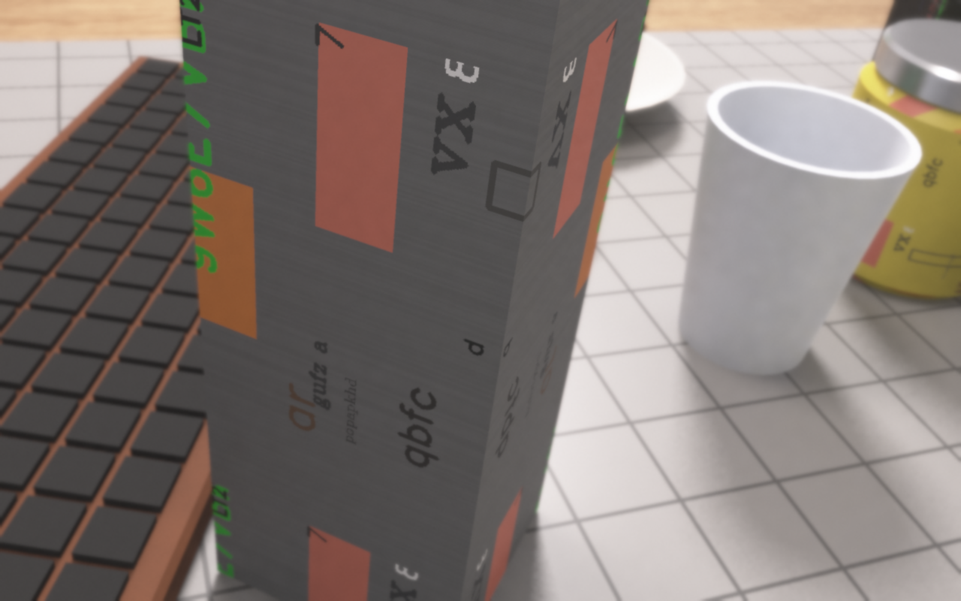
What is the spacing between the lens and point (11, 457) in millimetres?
269

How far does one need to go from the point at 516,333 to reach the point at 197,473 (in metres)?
0.13

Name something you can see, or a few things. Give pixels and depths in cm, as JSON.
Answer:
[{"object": "cup", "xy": [783, 218], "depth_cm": 31.8}]

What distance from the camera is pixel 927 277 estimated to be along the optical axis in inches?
16.10

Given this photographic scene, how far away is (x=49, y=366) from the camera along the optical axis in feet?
0.98

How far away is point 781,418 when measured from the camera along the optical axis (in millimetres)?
347

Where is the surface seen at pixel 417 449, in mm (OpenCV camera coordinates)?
(-14, 32, 208)

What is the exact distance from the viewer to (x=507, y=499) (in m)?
0.24

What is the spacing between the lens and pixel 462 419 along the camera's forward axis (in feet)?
0.65

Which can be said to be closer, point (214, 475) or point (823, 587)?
point (214, 475)

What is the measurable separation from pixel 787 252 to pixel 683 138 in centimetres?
21.4

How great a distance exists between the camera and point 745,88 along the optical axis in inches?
13.98

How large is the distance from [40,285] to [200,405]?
0.290 ft

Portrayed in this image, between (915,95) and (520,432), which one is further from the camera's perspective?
(915,95)

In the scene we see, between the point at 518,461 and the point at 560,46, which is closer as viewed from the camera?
the point at 560,46

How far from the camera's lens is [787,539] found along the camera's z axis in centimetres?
30.0

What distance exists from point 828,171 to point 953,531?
0.12 m

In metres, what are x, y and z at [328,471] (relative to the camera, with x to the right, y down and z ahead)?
(-0.035, 0.040, 0.224)
